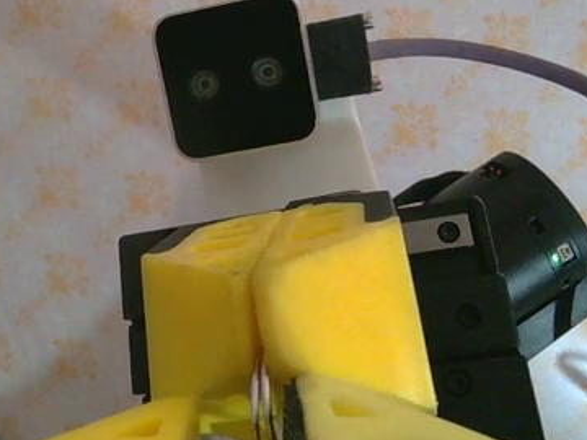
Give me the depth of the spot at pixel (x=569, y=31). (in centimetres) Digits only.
64.5

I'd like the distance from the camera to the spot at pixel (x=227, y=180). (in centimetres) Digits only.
19.1

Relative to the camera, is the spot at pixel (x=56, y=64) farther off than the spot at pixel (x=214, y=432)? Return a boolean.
True

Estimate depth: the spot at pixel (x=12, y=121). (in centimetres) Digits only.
63.7

